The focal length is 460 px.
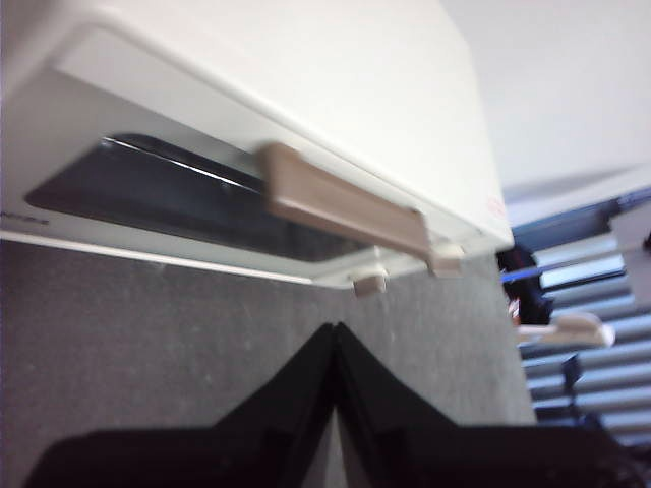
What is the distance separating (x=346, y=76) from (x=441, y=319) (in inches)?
22.80

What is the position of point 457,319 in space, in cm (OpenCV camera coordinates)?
(21.0, 12.7, 78.1)

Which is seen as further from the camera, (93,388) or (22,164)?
(93,388)

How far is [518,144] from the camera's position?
100.6 cm

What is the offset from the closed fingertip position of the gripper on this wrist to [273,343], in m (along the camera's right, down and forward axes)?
(-0.055, 0.063, 0.288)

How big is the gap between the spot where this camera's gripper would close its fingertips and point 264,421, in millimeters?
54

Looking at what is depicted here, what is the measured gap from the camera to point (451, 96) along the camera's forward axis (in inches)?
13.70

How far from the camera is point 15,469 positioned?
24.3cm

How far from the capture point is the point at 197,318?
362 millimetres

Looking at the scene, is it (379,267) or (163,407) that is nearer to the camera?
(163,407)

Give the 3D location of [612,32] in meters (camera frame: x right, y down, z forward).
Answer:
(0.426, -0.325, 0.705)

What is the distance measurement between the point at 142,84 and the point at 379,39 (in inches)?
6.27

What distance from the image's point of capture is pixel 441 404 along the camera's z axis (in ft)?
2.142

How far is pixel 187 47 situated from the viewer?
5.25 inches

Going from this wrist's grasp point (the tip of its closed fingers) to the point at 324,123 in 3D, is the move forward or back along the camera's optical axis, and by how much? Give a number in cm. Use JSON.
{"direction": "forward", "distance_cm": 5.4}

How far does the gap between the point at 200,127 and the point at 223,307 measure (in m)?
0.241

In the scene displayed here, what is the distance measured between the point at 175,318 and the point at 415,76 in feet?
0.790

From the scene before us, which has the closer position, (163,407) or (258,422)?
(258,422)

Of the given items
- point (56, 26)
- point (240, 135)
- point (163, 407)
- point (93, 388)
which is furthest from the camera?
point (163, 407)

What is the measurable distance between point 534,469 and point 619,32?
2.794 ft

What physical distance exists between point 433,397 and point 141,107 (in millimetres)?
584

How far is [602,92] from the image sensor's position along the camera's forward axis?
0.852m

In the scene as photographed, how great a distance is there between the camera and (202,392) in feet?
1.142

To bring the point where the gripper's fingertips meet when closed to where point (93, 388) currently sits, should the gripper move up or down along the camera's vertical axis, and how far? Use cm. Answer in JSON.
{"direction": "down", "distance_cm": 6.2}

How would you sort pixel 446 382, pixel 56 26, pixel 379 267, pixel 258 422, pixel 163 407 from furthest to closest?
pixel 446 382 > pixel 379 267 > pixel 163 407 > pixel 56 26 > pixel 258 422

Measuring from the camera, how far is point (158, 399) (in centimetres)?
31.8

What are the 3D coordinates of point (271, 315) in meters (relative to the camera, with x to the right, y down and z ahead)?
(-0.058, 0.066, 0.428)
